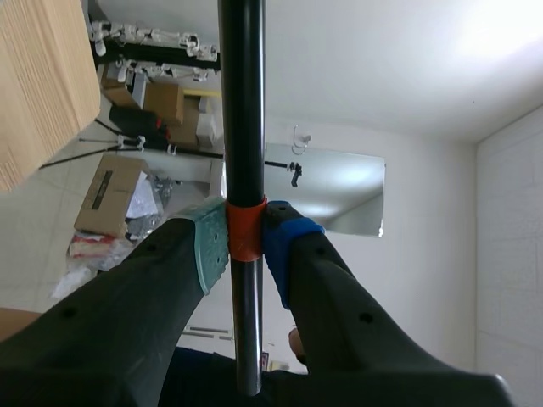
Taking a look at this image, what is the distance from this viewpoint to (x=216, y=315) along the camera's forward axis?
85.85 inches

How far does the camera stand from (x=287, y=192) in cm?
246.8

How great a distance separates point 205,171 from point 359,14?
1286mm

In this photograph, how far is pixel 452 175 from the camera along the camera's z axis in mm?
2518

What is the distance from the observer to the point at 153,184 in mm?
2093

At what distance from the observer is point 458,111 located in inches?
83.73

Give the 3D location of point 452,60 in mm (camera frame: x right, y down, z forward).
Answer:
(890, -714, 1660)

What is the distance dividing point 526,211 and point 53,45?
7.783ft

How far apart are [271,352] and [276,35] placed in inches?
77.03

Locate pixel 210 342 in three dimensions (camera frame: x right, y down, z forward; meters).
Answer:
(-0.411, 0.879, 2.066)

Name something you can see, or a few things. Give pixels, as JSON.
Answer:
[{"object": "wall mirror", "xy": [339, 187]}]

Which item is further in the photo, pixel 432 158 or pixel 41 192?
pixel 432 158

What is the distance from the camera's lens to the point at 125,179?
6.204 ft

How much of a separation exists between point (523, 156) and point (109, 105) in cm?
253.1

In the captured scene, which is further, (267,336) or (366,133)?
(366,133)

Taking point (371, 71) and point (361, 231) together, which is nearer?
point (371, 71)

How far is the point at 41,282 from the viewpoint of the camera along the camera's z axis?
5.044 ft

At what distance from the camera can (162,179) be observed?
218.9 centimetres
